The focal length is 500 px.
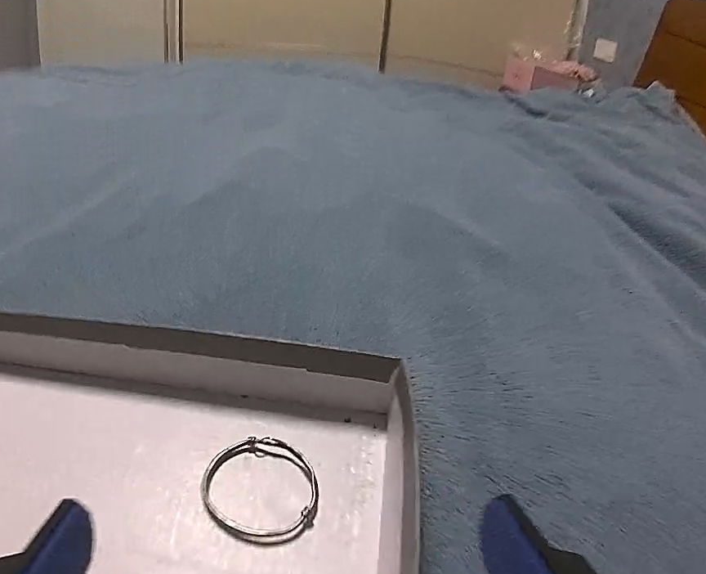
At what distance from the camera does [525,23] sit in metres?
1.986

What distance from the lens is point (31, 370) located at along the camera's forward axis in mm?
234

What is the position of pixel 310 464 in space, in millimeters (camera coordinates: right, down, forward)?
(-17, 77, 210)

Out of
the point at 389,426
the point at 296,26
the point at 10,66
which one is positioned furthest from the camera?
the point at 10,66

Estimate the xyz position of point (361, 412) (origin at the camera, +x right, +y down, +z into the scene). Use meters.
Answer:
(0.005, 0.060, 0.236)

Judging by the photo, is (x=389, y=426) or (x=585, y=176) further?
(x=585, y=176)

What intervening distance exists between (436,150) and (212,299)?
0.457 m

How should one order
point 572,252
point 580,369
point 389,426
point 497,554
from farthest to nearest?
point 572,252, point 580,369, point 389,426, point 497,554

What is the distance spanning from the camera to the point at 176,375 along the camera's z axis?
234 millimetres

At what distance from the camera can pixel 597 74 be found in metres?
1.853

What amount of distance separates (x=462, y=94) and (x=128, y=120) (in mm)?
787

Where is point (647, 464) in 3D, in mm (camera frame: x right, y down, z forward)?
(163, 86, 227)

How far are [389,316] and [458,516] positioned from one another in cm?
13.9

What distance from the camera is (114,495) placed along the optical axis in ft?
0.601

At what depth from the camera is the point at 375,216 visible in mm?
442

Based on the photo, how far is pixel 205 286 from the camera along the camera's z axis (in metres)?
0.315

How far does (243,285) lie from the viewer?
32.0 centimetres

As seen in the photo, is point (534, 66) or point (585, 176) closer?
point (585, 176)

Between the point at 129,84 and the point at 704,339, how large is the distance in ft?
3.531

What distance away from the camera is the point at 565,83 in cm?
185.4

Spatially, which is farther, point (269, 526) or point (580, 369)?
point (580, 369)

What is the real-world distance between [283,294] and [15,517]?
0.205 metres

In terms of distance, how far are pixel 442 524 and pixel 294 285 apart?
185 mm
